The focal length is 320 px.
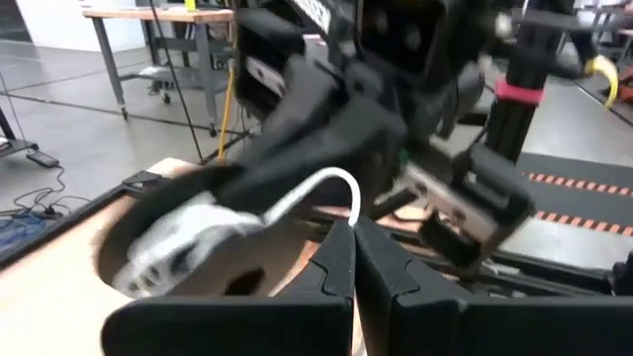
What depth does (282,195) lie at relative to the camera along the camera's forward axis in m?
0.137

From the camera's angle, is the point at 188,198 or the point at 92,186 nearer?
the point at 188,198

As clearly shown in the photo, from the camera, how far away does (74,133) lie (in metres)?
2.812

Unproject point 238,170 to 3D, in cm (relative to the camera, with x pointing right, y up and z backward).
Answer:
(-3.1, 0.4, -12.5)

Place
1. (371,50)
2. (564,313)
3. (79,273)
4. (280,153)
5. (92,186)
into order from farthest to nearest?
(92,186) → (79,273) → (371,50) → (280,153) → (564,313)

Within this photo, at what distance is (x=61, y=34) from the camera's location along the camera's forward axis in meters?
4.568

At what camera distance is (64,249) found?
22.48 inches

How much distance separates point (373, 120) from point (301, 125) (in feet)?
0.115

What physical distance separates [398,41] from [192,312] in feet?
0.514

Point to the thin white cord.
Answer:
(331,173)

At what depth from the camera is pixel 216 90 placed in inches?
118.22

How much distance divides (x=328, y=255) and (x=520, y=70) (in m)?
0.399

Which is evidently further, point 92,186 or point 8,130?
point 8,130

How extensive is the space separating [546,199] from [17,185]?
3.438 metres

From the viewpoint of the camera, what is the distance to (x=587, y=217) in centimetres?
188.1

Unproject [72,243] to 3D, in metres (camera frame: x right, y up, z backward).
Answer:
(-0.455, -0.116, -0.584)

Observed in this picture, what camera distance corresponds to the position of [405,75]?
0.159 m

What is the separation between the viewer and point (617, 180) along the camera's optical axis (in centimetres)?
227.8
